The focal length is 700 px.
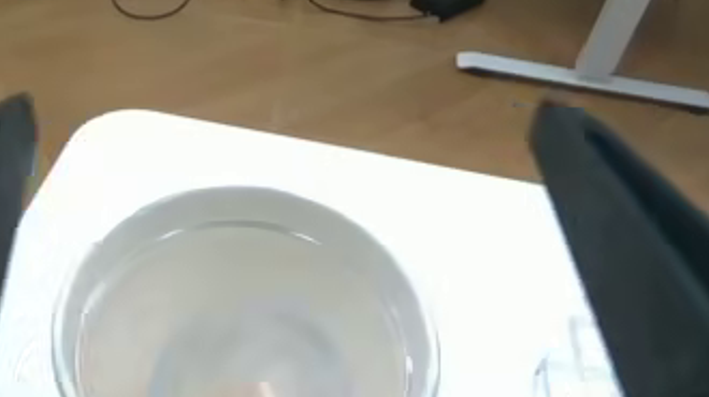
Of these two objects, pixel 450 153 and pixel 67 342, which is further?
pixel 450 153

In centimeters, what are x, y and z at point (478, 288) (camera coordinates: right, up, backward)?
(4.4, -3.3, -27.4)

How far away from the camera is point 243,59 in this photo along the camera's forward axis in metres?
1.555

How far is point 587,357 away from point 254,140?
15.7cm

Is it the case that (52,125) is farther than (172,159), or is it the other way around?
(52,125)

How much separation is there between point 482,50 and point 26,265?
5.274ft

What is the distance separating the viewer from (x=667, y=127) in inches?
64.72

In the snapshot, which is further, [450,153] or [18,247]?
[450,153]

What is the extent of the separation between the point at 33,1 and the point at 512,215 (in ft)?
5.284

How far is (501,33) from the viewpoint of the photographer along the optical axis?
1.816m

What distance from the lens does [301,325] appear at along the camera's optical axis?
0.504 feet

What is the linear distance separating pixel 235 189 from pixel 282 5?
166.4 cm

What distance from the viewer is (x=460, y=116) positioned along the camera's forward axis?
1539mm

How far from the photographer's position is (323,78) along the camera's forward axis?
1.552 m

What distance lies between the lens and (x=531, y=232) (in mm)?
300

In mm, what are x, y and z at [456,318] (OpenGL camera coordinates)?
(35, -42, -262)

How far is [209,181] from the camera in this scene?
286 mm

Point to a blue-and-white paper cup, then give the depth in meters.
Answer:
(246,344), 0.149 meters
